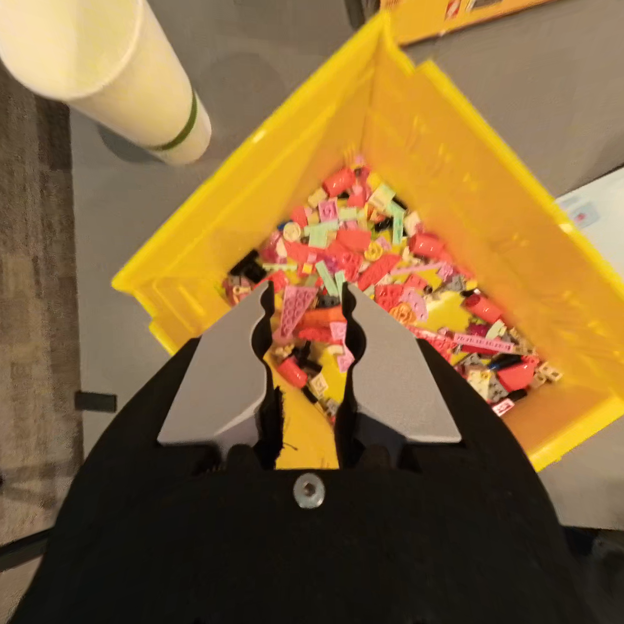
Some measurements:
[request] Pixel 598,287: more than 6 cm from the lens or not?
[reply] Yep
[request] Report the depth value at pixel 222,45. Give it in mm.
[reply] About 241 mm
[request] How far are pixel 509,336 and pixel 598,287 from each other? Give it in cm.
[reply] About 9.6 cm
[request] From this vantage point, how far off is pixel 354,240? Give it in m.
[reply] About 0.225 m
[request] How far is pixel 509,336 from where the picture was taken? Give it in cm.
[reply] About 22.8 cm
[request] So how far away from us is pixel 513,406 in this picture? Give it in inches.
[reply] About 9.0 in
